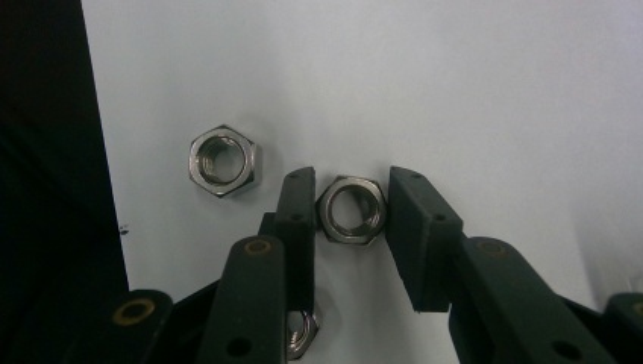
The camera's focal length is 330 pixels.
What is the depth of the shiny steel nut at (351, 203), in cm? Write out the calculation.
Actual span ~ 1.8 cm
Edge pixels: (351, 176), (351, 243)
Span in pixels = 243 - 176 = 67 px
Depth = focal length * actual span / span in pixels = 330 * 1.8 / 67 = 8.9 cm
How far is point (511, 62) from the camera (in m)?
0.111
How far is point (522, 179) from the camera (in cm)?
10.9
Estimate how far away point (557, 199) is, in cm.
10.8
